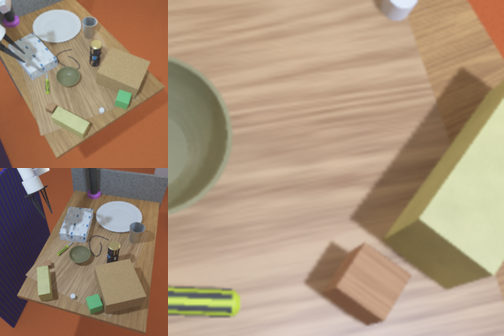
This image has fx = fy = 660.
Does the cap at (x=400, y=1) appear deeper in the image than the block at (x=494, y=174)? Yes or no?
Yes
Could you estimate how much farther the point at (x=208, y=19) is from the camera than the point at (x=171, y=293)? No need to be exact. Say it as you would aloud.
Three inches
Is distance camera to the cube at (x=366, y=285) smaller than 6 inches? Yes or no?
No
